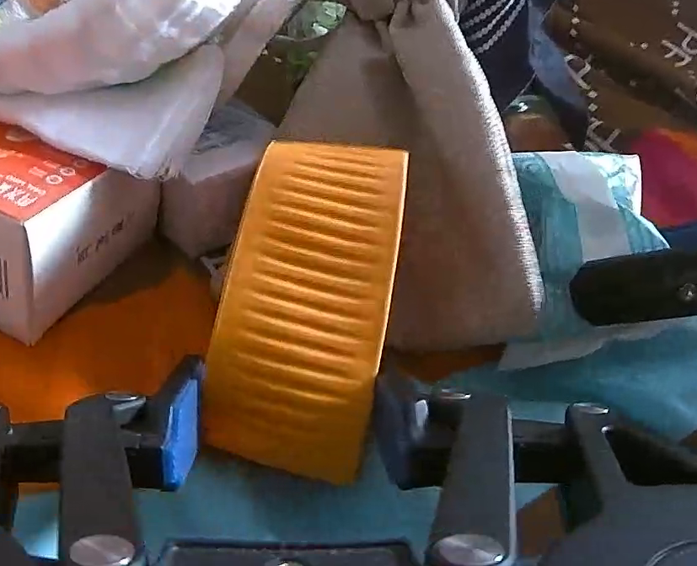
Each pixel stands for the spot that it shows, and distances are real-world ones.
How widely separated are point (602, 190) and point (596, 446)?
112 millimetres

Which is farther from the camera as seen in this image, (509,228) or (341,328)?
(509,228)

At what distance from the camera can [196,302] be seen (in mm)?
198

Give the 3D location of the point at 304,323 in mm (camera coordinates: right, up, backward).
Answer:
(-10, -9, -140)

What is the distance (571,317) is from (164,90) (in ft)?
0.47

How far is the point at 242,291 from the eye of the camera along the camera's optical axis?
14.4 centimetres

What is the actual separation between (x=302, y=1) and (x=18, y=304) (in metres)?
0.13

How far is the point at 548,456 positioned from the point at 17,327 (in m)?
0.15

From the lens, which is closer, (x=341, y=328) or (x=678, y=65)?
(x=341, y=328)

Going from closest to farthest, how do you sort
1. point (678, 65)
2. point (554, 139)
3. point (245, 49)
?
point (245, 49) < point (554, 139) < point (678, 65)

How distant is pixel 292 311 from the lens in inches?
5.55

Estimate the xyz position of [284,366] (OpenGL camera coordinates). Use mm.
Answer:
(-14, -19, -137)

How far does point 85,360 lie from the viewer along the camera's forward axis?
169 mm

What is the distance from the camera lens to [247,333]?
0.14 m

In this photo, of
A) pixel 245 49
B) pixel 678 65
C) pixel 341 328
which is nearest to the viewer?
pixel 341 328

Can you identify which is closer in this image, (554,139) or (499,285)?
(499,285)

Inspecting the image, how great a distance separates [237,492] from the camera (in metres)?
0.14

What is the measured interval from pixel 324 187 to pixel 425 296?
47 mm

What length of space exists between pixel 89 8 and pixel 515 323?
15.1 cm

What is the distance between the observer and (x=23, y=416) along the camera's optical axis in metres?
0.14

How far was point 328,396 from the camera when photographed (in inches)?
5.32

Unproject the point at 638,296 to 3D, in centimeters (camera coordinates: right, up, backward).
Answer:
(7.7, -0.5, -15.5)

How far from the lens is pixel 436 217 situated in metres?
0.18
